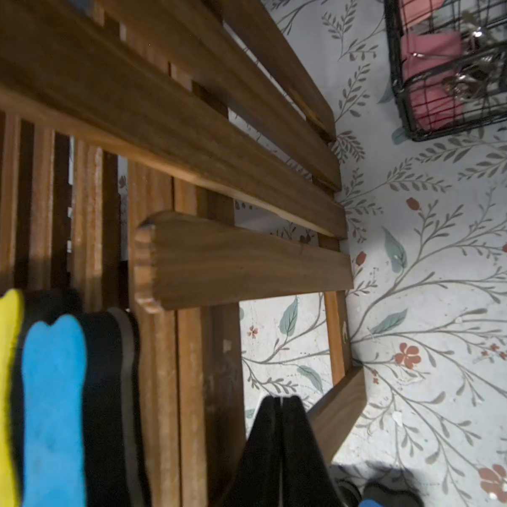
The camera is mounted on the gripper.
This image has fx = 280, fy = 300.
In which direction and by how much should the end effector translate sideways to align with the end blue eraser seen at <53, 408>? Roughly is fine.

72mm to the left

